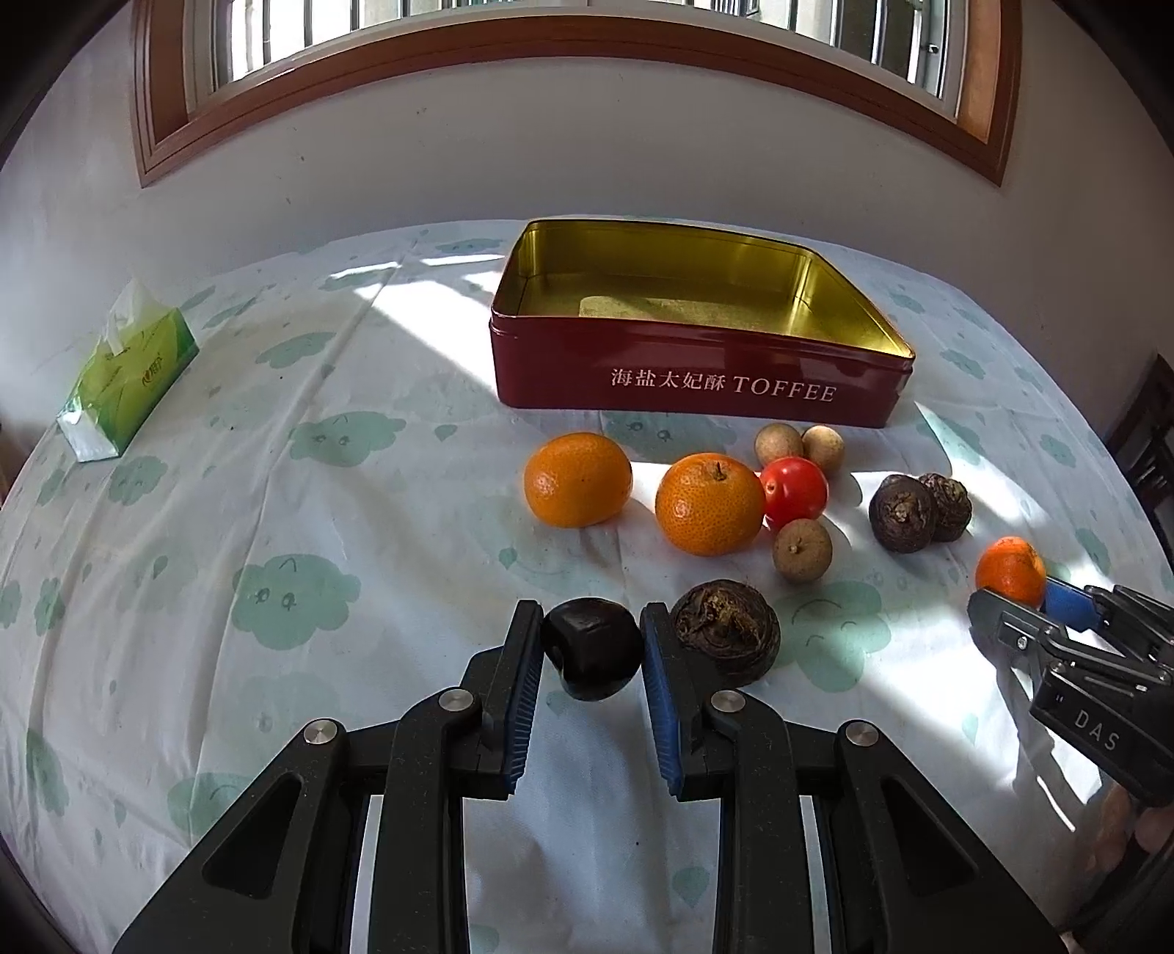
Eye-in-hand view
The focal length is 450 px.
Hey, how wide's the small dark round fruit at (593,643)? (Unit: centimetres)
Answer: approx. 2.3 cm
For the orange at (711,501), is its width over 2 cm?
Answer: yes
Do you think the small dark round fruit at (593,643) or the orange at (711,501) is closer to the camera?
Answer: the small dark round fruit
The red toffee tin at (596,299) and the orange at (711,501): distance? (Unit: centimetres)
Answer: approx. 21.6 cm
